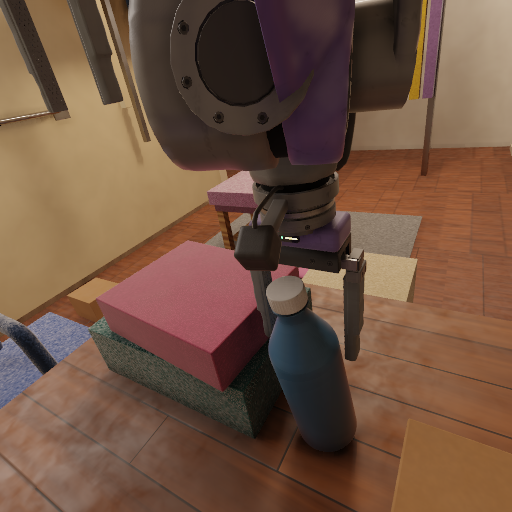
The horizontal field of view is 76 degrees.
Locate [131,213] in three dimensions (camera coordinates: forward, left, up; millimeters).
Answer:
(2565, 977, 333)

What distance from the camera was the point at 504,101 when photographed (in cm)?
337.9

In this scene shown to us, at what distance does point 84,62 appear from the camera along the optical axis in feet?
6.899

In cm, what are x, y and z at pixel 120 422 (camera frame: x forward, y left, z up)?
(44.7, 18.5, -22.8)

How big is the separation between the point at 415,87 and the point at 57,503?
333.8 cm

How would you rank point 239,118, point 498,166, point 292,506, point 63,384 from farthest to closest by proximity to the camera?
1. point 498,166
2. point 63,384
3. point 292,506
4. point 239,118

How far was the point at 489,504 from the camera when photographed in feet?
0.675

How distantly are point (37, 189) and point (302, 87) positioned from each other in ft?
7.586

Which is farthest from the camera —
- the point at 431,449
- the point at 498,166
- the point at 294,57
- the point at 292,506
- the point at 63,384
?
the point at 498,166

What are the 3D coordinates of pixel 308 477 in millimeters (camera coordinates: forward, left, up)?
(353, -57, -239)

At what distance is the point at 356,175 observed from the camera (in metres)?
3.470

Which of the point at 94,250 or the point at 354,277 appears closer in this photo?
the point at 354,277

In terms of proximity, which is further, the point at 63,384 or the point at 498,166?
the point at 498,166

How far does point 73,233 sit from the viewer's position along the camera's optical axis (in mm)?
2189

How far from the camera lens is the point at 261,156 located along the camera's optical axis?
0.132 metres

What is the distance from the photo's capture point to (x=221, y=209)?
2.111 m

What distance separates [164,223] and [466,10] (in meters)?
3.561

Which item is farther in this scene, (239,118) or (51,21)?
(51,21)

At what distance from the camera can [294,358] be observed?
292 mm

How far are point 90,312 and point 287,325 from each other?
6.072 feet

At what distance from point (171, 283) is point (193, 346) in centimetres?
13.5

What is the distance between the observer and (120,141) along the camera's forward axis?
94.46 inches

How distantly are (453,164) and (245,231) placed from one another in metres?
3.805
